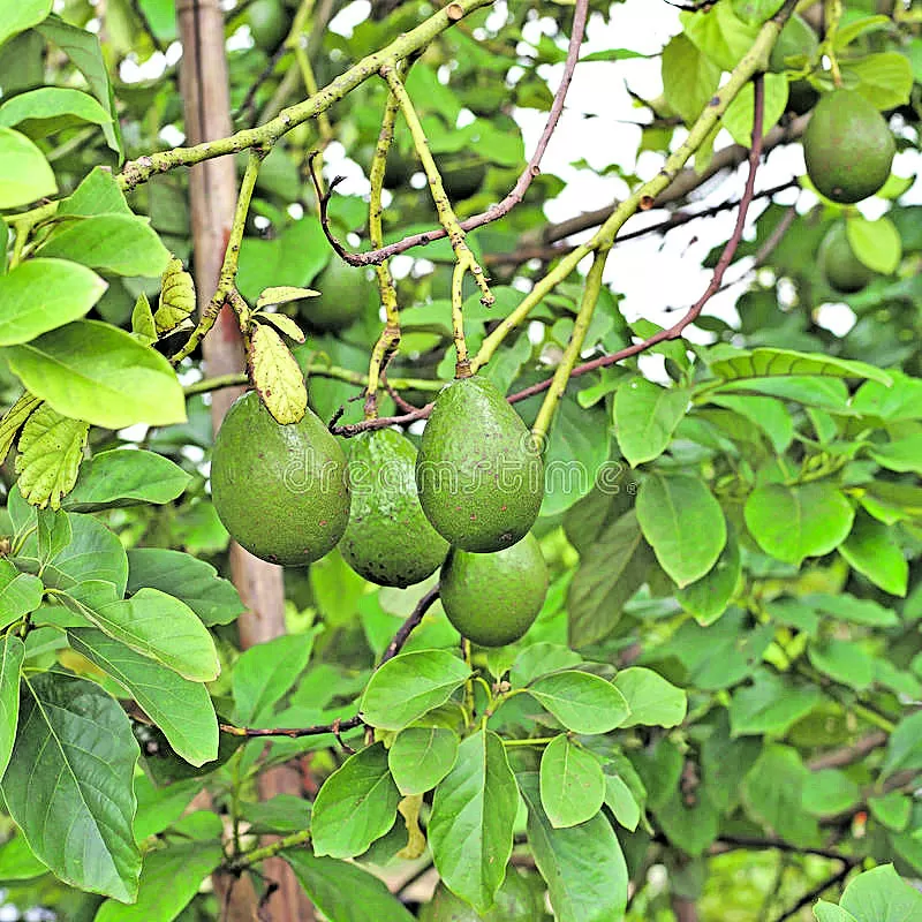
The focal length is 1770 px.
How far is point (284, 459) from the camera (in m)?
0.991
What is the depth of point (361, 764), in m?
1.066
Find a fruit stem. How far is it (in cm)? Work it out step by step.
Location: (573, 345)
Endpoints: (538, 444), (610, 243)
Span in pixels = sqrt((610 - 538)**2 + (444 - 243)**2) = 214 px
Real span ~ 13.7 cm
Depth = focal length * real span / span in pixels = 1770 * 13.7 / 214 = 113.3 cm
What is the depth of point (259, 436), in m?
0.996
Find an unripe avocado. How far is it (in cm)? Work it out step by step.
Location: (278, 483)
Endpoints: (236, 402), (317, 559)
Span in pixels = sqrt((317 - 236)**2 + (559 - 402)**2) = 177 px
Real span ~ 10.0 cm
Depth = focal length * real span / span in pixels = 1770 * 10.0 / 177 = 100.0 cm
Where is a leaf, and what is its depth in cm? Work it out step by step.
Location: (792, 367)
Endpoints: (709, 362), (889, 376)
Span in pixels = sqrt((889 - 709)**2 + (376 - 362)**2) = 181 px
Real span ~ 12.4 cm
Depth = focal length * real span / span in pixels = 1770 * 12.4 / 181 = 121.3 cm
